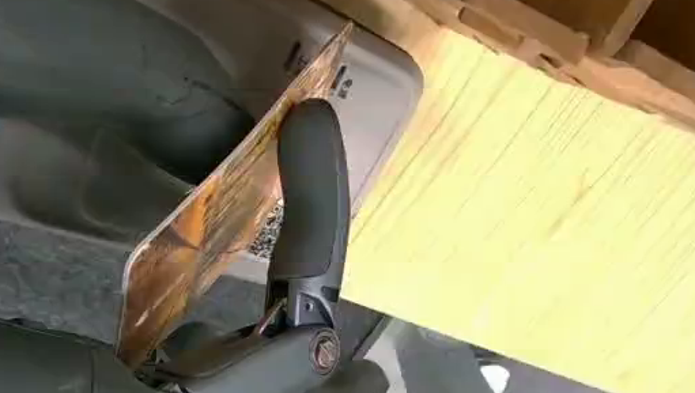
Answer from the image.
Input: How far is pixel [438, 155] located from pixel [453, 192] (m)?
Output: 0.022 m
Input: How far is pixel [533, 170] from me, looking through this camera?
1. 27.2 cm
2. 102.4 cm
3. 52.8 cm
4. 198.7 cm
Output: 1
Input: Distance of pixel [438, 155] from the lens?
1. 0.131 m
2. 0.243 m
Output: 2
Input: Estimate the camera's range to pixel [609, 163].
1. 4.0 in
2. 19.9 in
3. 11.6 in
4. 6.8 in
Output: 3
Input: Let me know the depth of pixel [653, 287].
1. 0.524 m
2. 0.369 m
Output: 2
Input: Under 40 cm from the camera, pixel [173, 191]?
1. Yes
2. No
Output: 1
